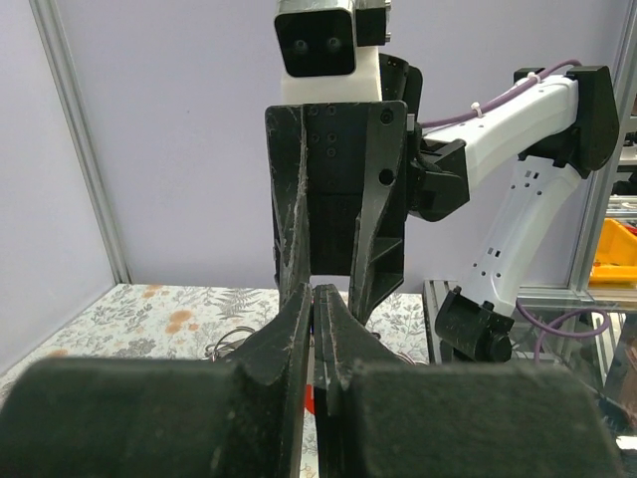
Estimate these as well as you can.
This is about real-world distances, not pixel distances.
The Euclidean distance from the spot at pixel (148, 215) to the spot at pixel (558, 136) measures 80.9 centimetres.
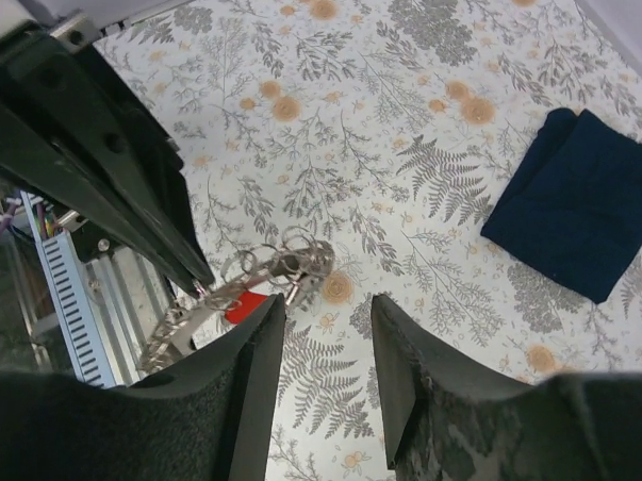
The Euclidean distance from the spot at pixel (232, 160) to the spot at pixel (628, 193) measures 49.1 centimetres.
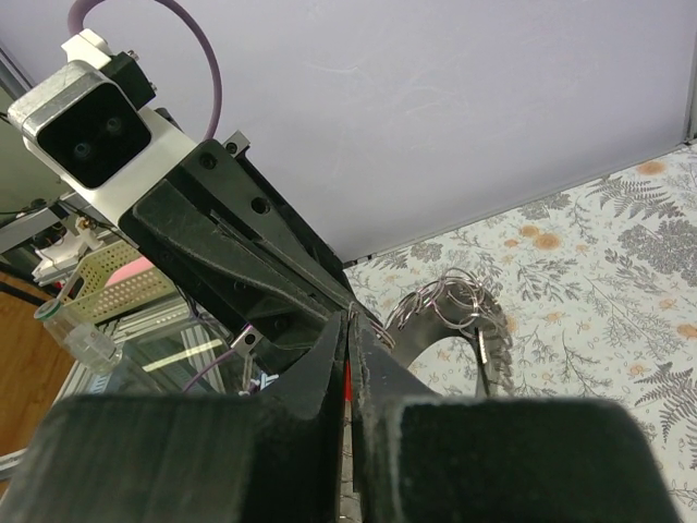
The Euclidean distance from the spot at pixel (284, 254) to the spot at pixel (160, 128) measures 9.4 centimetres.
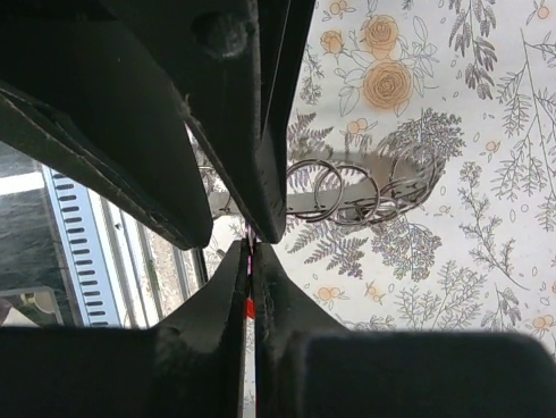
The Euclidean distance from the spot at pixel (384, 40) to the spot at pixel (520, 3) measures 10.5 centimetres.
